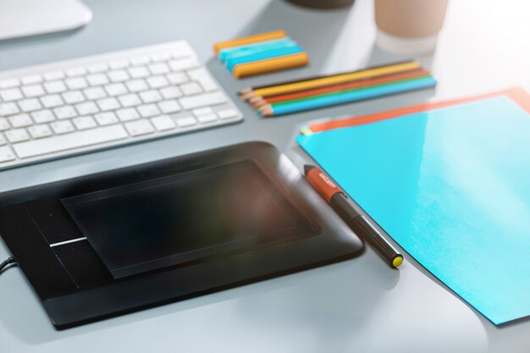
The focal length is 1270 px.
Depth-wise, the stylus pen or the colored pencil at x=328, y=79: which comes first? -> the stylus pen
camera to the wooden pencil at x=337, y=87 distance pls
(Unit: centimeters) -> ~113.3 cm
Distance of pixel x=153, y=140 from the lens in centimeters? -> ~106.9 cm
How far is pixel x=320, y=10 from me, looking through this camera in centimeters? -> ~127.9 cm
What's the depth to the blue pencil at x=346, y=96 in centimeters? -> ~112.3 cm
